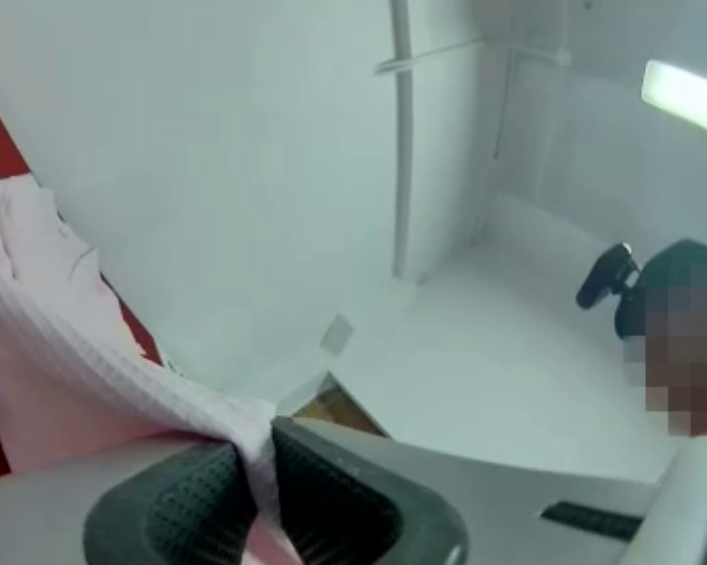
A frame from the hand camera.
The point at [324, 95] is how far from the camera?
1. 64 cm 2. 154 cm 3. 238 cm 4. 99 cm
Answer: 4
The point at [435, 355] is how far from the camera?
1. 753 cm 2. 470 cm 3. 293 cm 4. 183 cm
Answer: 4
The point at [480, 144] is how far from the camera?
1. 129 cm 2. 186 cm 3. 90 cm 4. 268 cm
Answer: 2
